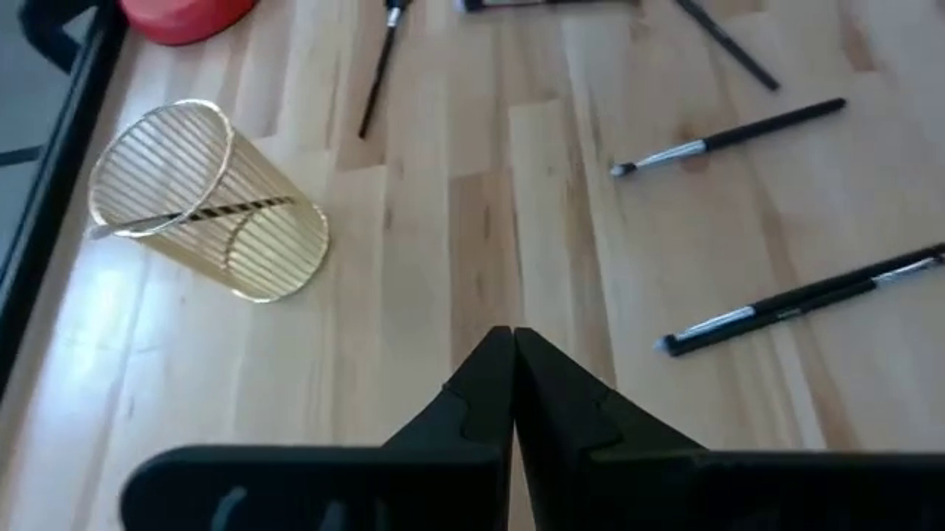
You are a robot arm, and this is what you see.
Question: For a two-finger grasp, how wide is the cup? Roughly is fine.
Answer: roughly 8 cm

